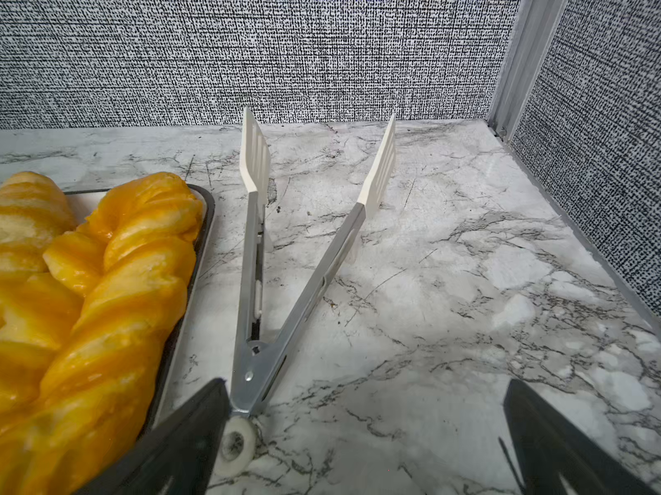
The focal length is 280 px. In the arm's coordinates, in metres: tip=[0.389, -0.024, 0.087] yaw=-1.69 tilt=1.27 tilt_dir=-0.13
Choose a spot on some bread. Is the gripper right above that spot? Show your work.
Bread: at (48, 451)
Spot straight below the gripper: (362, 450)
Offset right in the picture ≈ -0.126 m
Offset up in the picture ≈ -0.008 m
Picture right, in the arm's axes = (cos(yaw), sin(yaw)) = (cos(-1.69), sin(-1.69)) = (-0.119, -0.993)
Picture up, in the arm's axes = (-sin(yaw), cos(yaw)) = (0.993, -0.119)
Move = offset right · picture right + offset up · picture up = -0.126 · (-0.119, -0.993) + (-0.008) · (0.993, -0.119) = (0.007, 0.126) m
Target = tip + move = (0.389, -0.024) + (0.007, 0.126) = (0.396, 0.102) m
Distance to move = √(0.007² + 0.126²) = 0.126 m
Lined up (within 0.02 m)? 0.126 ≥ 0.02, so no
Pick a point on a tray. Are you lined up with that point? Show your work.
Tray: at (84, 200)
Spot straight below the gripper: (362, 450)
Offset right in the picture ≈ -0.258 m
Offset up in the picture ≈ 0.176 m
Picture right, in the arm's axes = (cos(yaw), sin(yaw)) = (cos(-1.69), sin(-1.69)) = (-0.119, -0.993)
Picture up, in the arm's axes = (-sin(yaw), cos(yaw)) = (0.993, -0.119)
Move = offset right · picture right + offset up · picture up = -0.258 · (-0.119, -0.993) + 0.176 · (0.993, -0.119) = (0.205, 0.235) m
Target = tip + move = (0.389, -0.024) + (0.205, 0.235) = (0.594, 0.211) m
Distance to move = √(0.205² + 0.235²) = 0.312 m
Lined up (within 0.02 m)? 0.312 ≥ 0.02, so no
